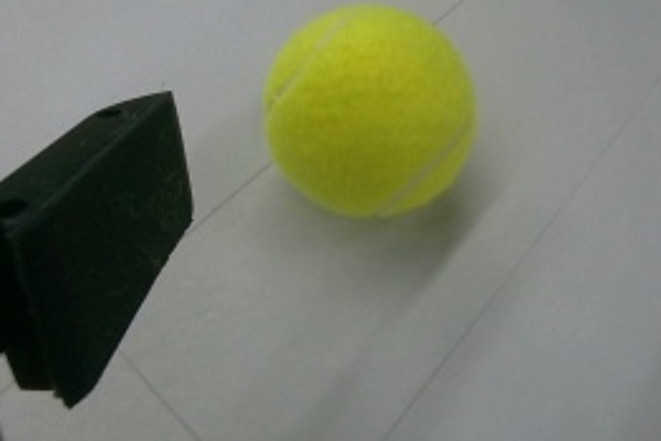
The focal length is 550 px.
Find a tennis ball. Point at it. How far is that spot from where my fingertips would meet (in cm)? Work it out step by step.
Where the fingertips would meet: at (429, 140), depth ≈ 10.8 cm
Tennis ball: at (372, 107), depth ≈ 14.5 cm
Ahead = object depth − fingertip depth = 14.5 − 10.8 = 3.7 cm
Right of the fingertips ≈ -1.4 cm
Down from the fingertips ≈ -1.0 cm
Straight-line distance = √(ahead² + right² + down²) = √(3.7² + (-1.4)² + (-1.0)²) = 4.1 cm
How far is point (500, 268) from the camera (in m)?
0.180
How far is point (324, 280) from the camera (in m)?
0.175
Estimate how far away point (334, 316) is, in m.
0.169
